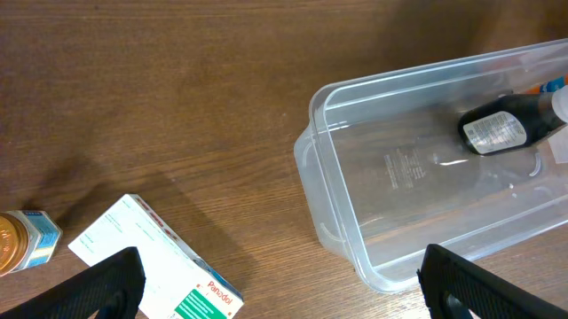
(1) If a laser pointer held at the gold lid put its dot on the dark bottle located at <508, 124>, in which direction across the image was it shining, right or left?
Solution: right
(2) If the gripper closed right now aiming at the gold lid, on which side of the gripper, from the camera's view, would the gold lid be left behind, right or left?
Solution: left
(3) Which side of the frame, right or left, holds the container located at <405, 193>?
Solution: right
